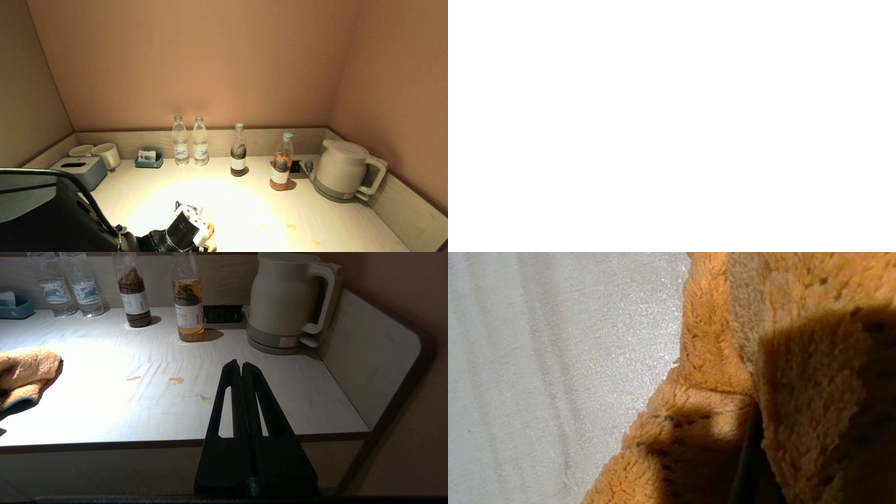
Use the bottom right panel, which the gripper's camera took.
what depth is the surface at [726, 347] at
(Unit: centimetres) Its depth is about 12.4 cm.
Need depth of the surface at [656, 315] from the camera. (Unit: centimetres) About 15.3 cm from the camera.
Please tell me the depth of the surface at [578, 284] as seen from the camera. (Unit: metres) 0.158 m from the camera.
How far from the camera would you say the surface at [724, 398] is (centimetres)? It's roughly 12.2 cm from the lens.
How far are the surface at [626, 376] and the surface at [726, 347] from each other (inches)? roughly 1.6 in
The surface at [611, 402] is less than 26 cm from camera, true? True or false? True
